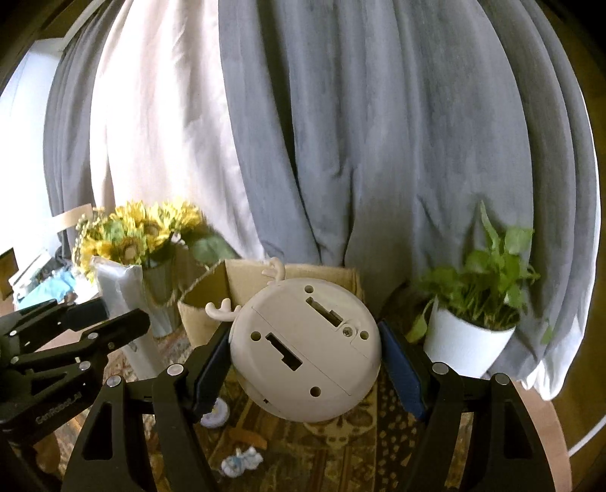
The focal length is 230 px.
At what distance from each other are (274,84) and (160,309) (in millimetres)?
447

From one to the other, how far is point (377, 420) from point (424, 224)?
1.126ft

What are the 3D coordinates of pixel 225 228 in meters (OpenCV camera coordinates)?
(-0.160, -0.063, 0.440)

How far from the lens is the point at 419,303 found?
433 mm

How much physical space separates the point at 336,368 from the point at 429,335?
0.880 feet

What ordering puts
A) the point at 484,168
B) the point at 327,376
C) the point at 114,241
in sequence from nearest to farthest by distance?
the point at 327,376 → the point at 484,168 → the point at 114,241

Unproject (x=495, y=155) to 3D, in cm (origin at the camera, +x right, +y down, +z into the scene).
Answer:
(25.6, -14.2, 21.6)

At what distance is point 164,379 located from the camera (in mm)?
61

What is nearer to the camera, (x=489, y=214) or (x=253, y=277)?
(x=489, y=214)

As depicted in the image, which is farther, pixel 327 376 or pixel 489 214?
pixel 489 214

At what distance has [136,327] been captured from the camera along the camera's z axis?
0.379 ft

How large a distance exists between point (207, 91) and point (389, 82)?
1.179 feet

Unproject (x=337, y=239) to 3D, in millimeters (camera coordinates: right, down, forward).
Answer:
(53, -35, 405)

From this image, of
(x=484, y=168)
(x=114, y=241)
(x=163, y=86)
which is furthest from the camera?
(x=163, y=86)

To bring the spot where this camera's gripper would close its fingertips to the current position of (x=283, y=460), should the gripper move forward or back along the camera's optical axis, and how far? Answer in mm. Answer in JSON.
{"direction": "forward", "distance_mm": 78}

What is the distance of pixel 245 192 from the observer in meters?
0.476

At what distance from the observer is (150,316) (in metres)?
0.368

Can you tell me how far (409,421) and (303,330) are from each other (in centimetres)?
29.1

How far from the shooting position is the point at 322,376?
83mm

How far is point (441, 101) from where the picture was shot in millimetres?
255

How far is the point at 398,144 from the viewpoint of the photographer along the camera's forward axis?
268 millimetres

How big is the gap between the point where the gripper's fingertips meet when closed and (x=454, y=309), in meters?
0.222

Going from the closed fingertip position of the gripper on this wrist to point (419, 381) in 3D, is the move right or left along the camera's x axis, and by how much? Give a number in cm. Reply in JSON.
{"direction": "right", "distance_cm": 3.7}

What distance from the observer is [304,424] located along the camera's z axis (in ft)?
0.855

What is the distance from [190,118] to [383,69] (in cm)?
34.8

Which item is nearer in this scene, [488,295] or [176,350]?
[488,295]

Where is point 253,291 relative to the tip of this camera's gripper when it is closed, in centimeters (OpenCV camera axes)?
(-9.6, 2.0, 27.7)
